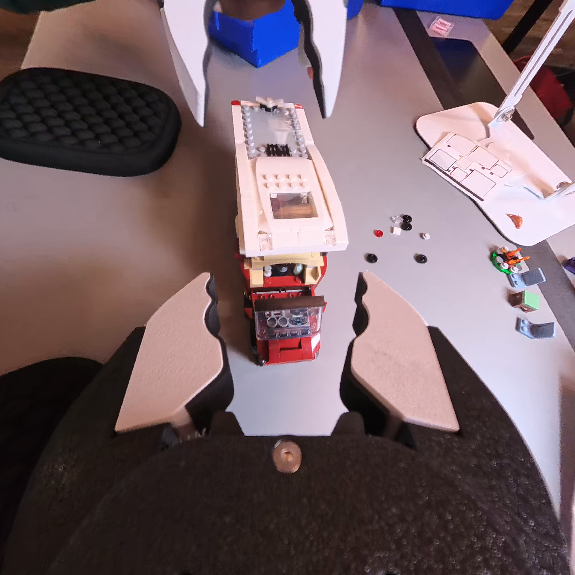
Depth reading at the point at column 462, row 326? 24.1 centimetres
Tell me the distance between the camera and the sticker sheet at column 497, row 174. 30.9 centimetres
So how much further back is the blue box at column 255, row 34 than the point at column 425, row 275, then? 4.6 centimetres
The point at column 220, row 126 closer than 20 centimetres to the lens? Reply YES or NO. NO
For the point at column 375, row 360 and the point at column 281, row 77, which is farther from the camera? the point at column 281, row 77
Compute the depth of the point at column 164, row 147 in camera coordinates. 25.7 centimetres
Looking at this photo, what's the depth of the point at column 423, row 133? 33.4 centimetres
